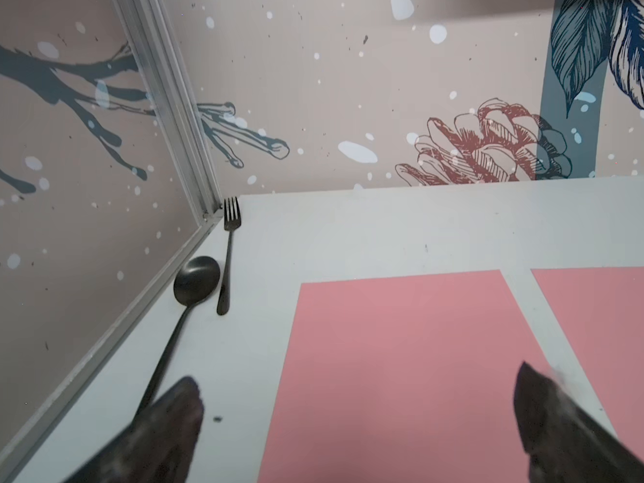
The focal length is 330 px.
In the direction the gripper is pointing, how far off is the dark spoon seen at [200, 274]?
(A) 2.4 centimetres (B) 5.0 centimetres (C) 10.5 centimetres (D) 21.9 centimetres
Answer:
D
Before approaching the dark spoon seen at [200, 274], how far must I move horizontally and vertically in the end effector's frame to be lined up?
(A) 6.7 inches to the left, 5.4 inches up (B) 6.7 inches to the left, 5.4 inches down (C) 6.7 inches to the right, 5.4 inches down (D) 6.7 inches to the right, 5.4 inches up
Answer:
B
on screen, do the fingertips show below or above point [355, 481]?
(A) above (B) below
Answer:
A
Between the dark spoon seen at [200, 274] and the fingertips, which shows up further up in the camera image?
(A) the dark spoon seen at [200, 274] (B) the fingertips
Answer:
A
